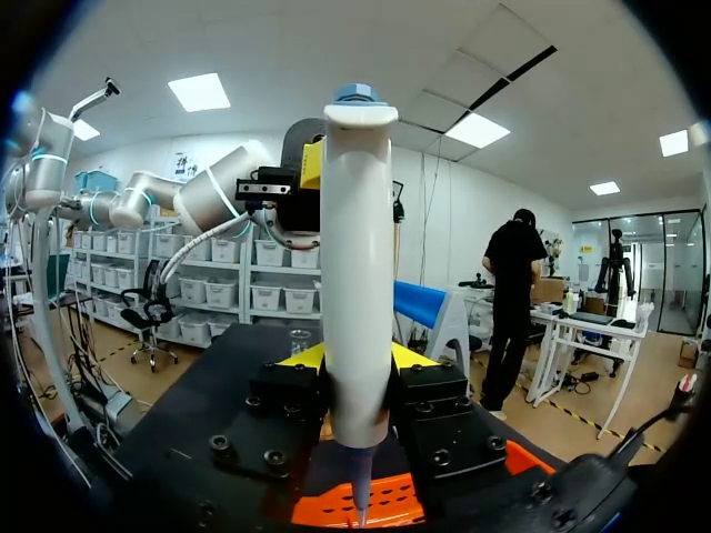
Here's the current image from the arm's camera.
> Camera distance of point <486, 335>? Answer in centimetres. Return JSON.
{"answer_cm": 256.4}
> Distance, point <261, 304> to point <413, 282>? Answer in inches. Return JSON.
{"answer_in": 71.8}
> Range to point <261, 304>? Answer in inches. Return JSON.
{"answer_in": 79.6}
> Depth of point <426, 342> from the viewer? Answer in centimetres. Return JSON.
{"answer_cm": 279.9}
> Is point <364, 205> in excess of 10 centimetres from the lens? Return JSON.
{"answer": false}
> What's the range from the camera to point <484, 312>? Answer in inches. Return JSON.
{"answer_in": 115.4}
